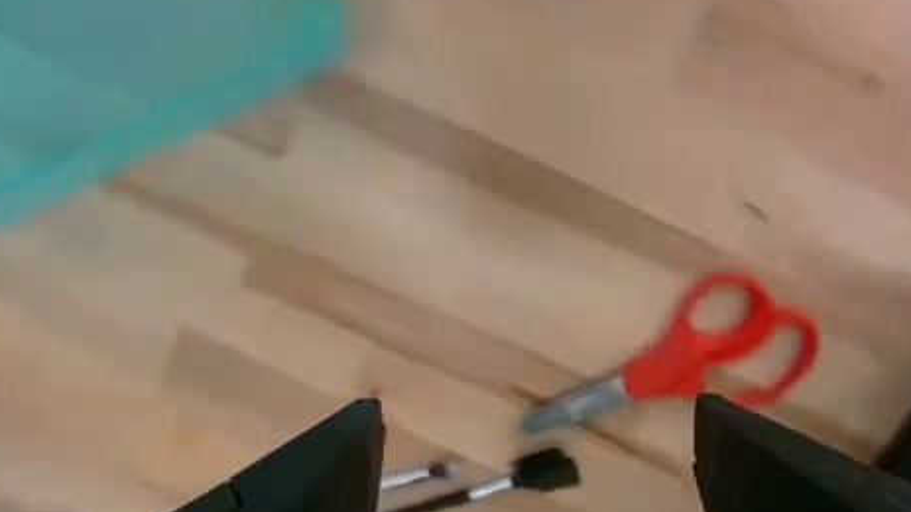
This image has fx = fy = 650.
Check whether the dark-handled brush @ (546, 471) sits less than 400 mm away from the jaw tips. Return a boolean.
True

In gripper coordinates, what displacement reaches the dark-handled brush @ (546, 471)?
Right: 14 mm, down: 106 mm, forward: 148 mm

